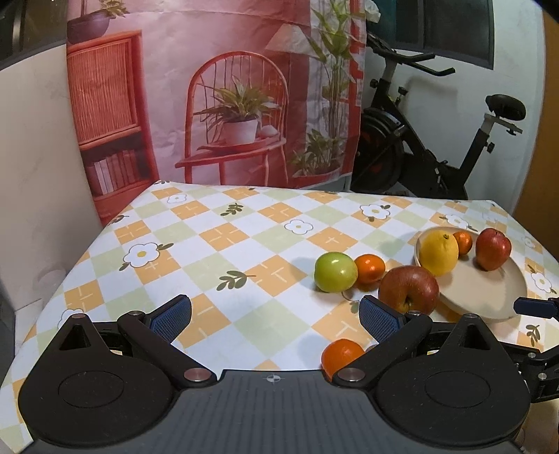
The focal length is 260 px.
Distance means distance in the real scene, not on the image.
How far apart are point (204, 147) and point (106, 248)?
54.7 centimetres

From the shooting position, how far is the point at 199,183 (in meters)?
0.85

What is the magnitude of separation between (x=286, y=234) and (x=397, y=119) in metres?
1.16

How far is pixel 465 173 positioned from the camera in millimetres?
957

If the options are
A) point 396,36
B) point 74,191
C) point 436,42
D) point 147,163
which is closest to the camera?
point 147,163

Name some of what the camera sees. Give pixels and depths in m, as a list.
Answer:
- dark red apple (409, 289): 0.224 m
- checked flower cloth (223, 251): 0.348 m
- exercise bike (424, 173): 1.147 m
- printed backdrop (227, 87): 0.734 m

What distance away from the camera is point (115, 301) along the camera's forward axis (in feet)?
0.86

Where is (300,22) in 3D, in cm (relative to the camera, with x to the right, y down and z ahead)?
(10.1, -81.4, 74.7)

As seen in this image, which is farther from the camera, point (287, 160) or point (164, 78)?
point (287, 160)

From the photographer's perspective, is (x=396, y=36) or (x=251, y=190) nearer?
(x=251, y=190)

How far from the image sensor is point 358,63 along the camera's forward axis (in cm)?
102.9

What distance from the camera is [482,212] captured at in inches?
18.42

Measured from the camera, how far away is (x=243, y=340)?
236 mm

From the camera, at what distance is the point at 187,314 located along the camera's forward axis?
0.415ft

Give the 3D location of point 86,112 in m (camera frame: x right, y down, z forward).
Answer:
(-0.490, -0.324, 0.493)

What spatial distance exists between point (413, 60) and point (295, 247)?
1.02 metres

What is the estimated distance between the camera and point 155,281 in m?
0.30

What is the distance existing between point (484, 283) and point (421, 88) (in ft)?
4.64
